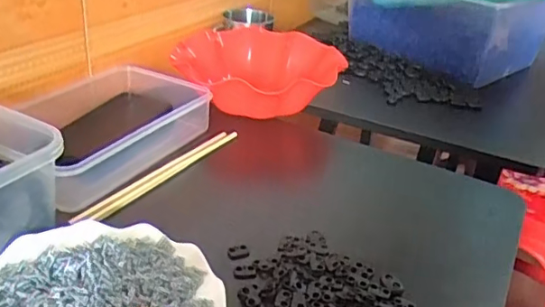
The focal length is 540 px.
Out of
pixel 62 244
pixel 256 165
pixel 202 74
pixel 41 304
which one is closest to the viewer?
pixel 41 304

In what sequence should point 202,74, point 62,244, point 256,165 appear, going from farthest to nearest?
point 202,74 > point 256,165 > point 62,244

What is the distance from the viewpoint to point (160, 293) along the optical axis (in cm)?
37.4

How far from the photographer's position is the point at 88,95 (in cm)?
67.2

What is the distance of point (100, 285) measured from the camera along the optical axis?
37.4 cm

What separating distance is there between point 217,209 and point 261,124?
0.202 meters

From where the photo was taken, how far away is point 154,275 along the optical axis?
38.6 centimetres

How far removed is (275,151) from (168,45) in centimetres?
23.7

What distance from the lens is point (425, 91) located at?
0.825 metres

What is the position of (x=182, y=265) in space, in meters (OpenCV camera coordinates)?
(-0.068, 0.085, 0.409)

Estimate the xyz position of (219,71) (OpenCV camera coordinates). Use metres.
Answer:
(-0.079, -0.123, 0.807)

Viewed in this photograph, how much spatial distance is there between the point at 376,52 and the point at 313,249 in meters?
0.575

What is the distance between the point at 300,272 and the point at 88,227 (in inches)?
6.97

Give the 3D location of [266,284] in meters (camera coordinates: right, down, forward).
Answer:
(-0.005, 0.105, 0.427)

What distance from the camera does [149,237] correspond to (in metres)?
0.433

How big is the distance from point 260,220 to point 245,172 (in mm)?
200

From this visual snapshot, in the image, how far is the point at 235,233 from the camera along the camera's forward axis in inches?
20.06

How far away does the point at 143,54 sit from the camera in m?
0.796

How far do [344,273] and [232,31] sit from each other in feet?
1.692

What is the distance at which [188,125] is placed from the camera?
27.35 inches

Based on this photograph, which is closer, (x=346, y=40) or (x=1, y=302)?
(x=1, y=302)

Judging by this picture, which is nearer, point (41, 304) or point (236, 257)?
point (41, 304)

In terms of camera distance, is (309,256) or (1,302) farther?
(309,256)
